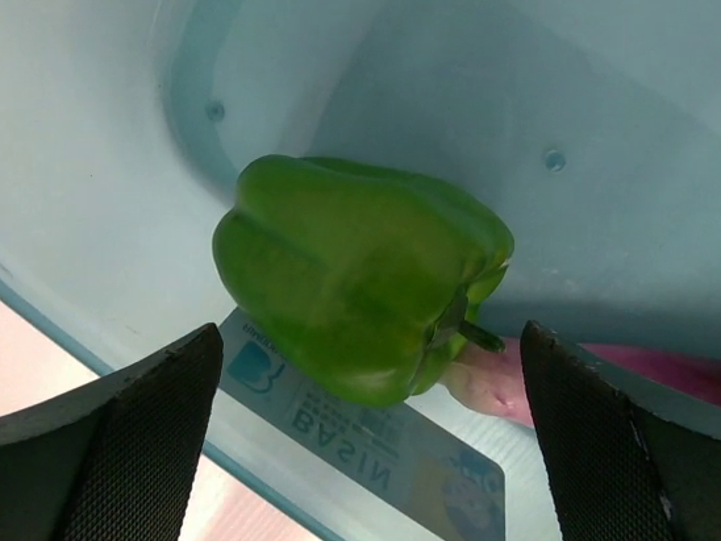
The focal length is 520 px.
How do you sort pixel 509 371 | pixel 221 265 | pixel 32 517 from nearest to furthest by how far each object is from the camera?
pixel 32 517 < pixel 221 265 < pixel 509 371

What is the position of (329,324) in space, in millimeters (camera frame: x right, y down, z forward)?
(-9, 15, 149)

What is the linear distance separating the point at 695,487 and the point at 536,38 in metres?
0.159

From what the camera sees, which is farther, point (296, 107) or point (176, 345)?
point (296, 107)

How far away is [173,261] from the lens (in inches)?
9.20

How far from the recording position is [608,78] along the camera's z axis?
0.589 feet

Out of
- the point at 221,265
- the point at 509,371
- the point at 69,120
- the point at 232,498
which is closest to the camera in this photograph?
the point at 221,265

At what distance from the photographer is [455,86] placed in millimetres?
190

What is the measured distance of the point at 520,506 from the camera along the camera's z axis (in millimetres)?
242

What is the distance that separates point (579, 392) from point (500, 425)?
133 mm

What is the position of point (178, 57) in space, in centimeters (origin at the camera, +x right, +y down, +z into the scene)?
(-7.1, -8.3, 19.9)

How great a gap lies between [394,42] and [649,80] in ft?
0.302

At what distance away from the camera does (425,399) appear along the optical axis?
0.762 ft

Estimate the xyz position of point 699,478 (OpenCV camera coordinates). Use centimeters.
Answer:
(4.5, 2.8, 6.6)

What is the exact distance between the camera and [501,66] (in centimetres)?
18.4

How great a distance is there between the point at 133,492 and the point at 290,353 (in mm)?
68

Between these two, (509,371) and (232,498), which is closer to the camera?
(509,371)

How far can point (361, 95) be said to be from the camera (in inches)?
7.73

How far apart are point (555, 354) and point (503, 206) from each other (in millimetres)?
93

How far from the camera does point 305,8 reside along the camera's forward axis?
189mm

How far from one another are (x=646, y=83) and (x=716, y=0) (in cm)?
3.1

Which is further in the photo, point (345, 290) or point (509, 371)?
point (509, 371)

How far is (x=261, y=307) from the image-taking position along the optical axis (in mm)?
158
